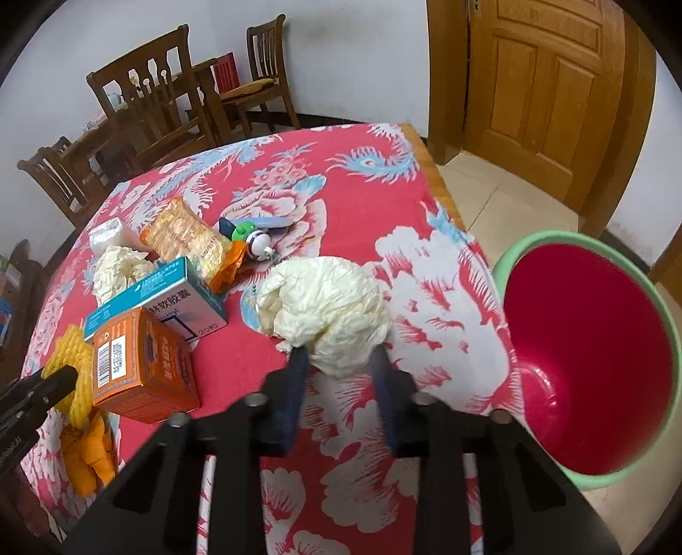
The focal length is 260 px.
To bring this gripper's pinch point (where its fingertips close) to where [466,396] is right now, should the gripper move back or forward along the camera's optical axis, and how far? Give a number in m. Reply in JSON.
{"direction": "back", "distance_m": 0.020}

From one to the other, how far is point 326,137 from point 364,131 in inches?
1.99

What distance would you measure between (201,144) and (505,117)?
145.1cm

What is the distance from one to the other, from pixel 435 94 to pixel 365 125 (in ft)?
3.170

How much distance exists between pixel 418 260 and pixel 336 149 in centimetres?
18.3

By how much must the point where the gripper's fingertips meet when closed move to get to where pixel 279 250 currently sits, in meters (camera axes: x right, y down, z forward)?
(-0.043, -0.059, 0.054)

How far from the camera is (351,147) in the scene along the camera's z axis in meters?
0.270

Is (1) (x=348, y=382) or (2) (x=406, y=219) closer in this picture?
(1) (x=348, y=382)

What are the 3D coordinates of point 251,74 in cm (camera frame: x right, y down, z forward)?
(-62.0, -148.5, 134.9)

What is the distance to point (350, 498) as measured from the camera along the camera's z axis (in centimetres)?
8.9

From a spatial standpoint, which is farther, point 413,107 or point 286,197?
point 413,107

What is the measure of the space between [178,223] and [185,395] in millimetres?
119

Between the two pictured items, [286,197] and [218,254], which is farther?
[286,197]

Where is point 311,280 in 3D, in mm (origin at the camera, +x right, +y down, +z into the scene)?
(-12, -1, 116)

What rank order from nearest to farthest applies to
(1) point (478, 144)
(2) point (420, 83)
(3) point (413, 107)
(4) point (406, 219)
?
(4) point (406, 219) < (2) point (420, 83) < (3) point (413, 107) < (1) point (478, 144)

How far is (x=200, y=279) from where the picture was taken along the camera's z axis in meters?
0.132

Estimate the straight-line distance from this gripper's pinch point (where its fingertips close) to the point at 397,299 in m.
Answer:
0.046

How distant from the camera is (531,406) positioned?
0.291m

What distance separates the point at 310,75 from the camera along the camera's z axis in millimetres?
1268

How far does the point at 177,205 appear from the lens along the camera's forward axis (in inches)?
6.80

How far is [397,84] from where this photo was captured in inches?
39.60

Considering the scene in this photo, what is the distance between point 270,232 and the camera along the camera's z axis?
7.70 inches

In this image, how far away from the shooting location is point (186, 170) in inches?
12.31

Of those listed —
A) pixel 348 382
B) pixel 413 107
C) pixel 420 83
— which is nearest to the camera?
pixel 348 382

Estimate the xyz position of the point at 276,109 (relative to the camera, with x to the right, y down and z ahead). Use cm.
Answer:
(-47.9, -133.5, 165.4)

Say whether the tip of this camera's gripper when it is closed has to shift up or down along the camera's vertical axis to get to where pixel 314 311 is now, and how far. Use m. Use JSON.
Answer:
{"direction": "up", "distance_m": 0.024}

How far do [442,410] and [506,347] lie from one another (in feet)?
0.258
